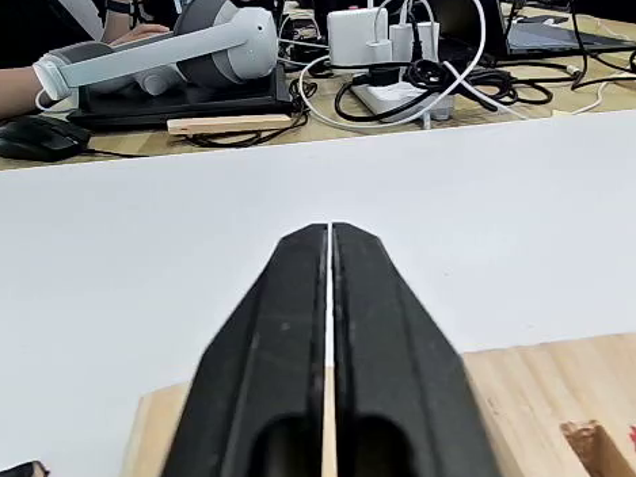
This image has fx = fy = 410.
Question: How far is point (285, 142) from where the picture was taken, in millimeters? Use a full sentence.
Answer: The depth of point (285, 142) is 444 millimeters.

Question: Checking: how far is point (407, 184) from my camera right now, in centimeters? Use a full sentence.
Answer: Seen from the camera, point (407, 184) lies at a depth of 32.2 centimeters.

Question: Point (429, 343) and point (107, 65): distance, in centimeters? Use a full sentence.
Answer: The straight-line distance between point (429, 343) and point (107, 65) is 54.4 centimeters.

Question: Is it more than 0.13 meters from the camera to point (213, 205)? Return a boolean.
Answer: true

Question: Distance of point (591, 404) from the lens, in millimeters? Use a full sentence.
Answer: The distance between the lens and point (591, 404) is 132 millimeters.

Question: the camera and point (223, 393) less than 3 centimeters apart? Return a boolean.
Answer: false

